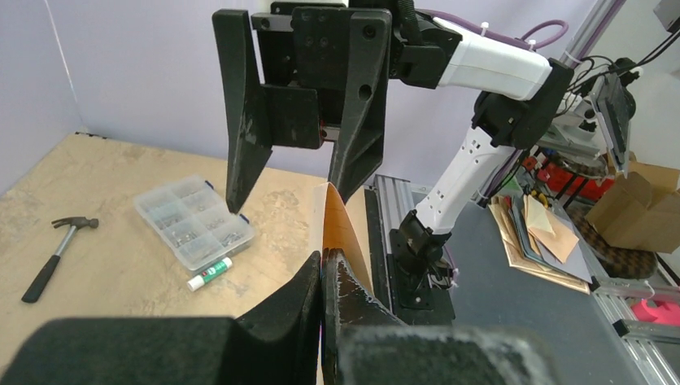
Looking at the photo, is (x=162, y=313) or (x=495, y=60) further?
(x=162, y=313)

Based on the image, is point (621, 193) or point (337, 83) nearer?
point (337, 83)

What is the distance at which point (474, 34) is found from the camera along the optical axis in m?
0.373

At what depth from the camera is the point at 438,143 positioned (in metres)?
0.887

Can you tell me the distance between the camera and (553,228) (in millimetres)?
905

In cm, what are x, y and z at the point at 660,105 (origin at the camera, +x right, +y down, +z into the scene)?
(215.2, -58.3, 228.0)

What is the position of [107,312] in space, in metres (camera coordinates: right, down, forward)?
(-0.358, 0.184, 0.539)

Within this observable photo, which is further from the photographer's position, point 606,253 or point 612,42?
point 612,42

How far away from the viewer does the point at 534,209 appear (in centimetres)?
91.0

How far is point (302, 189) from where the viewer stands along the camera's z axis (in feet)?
2.805

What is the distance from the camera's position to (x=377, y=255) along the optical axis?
0.756m

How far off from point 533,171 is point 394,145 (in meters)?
0.573

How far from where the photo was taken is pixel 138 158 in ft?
2.636

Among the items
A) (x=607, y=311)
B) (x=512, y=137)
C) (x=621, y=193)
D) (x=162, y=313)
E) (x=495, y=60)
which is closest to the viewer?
(x=495, y=60)

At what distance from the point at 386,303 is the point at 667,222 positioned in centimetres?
106.4

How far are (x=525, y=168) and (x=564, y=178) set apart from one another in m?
0.836

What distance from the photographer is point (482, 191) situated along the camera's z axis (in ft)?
3.082

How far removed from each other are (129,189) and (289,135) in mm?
609

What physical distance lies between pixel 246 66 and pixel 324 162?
2.257ft

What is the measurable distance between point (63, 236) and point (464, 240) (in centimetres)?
82.2

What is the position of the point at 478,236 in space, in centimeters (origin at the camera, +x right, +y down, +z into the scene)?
(34.8, 11.0, 86.6)

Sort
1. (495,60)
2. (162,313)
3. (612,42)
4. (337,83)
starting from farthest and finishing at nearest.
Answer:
(612,42)
(162,313)
(495,60)
(337,83)

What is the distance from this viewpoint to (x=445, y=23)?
1.137 feet
